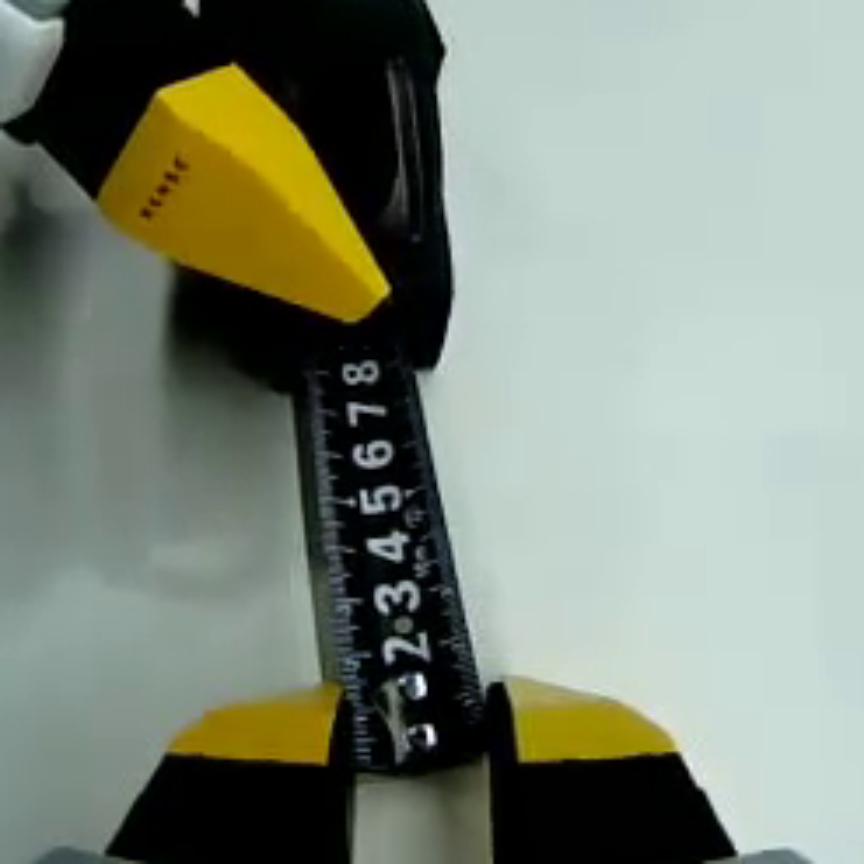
Q: Width across the tape measure at (390, 617), please. Use a full sentence.
A: The width across the tape measure at (390, 617) works out to 2.5 centimeters.
